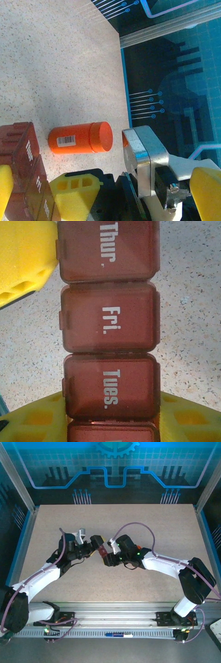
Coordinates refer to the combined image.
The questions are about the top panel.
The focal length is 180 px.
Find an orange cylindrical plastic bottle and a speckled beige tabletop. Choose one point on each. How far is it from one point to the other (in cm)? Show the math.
Orange cylindrical plastic bottle: at (80, 137), depth: about 29.6 cm
Speckled beige tabletop: at (20, 55), depth: about 30.4 cm
Difference across the image: about 17.3 cm
Depth difference = 30.4 - 29.6 = 0.8 cm
Distance = sqrt(difference across the image^2 + depth difference^2) = sqrt(17.3^2 + 0.8^2) = 17.3 cm
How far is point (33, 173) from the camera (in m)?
0.13
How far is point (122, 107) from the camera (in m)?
0.70
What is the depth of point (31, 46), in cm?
32.8
